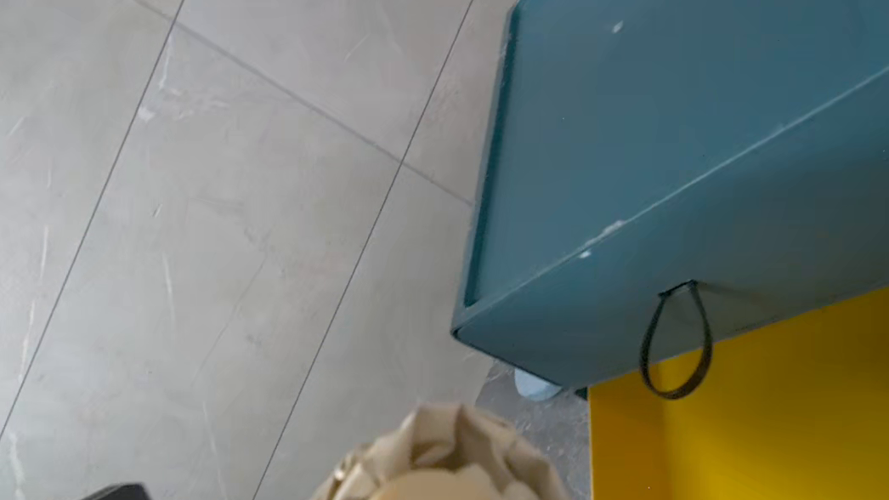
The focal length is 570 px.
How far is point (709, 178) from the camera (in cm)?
15.4
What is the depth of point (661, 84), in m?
0.19
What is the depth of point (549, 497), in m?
0.08
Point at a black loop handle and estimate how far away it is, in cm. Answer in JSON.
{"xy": [689, 286], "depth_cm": 19.2}
